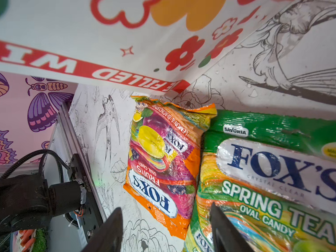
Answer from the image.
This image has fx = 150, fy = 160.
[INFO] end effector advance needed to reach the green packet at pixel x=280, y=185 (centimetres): 2.2
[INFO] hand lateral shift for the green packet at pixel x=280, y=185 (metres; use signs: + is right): 0.089
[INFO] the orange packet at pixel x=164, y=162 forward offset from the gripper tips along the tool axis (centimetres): 7.4
